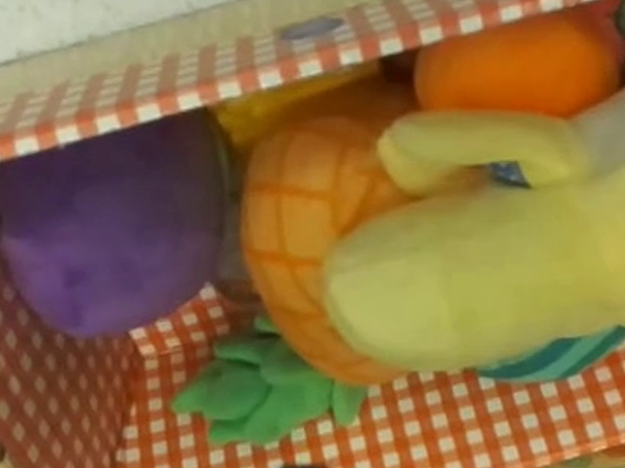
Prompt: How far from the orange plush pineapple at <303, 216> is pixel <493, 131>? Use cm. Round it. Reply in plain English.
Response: The vector from pixel <493, 131> to the orange plush pineapple at <303, 216> has a length of 7 centimeters.

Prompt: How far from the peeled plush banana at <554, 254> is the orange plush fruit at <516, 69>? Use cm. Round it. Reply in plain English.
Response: The vector from the orange plush fruit at <516, 69> to the peeled plush banana at <554, 254> has a length of 6 centimeters.

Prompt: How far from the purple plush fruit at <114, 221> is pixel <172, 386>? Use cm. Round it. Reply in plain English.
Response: The vector from pixel <172, 386> to the purple plush fruit at <114, 221> has a length of 13 centimeters.

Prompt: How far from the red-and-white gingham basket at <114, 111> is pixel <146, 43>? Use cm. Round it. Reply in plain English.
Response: The vector from pixel <146, 43> to the red-and-white gingham basket at <114, 111> has a length of 7 centimeters.

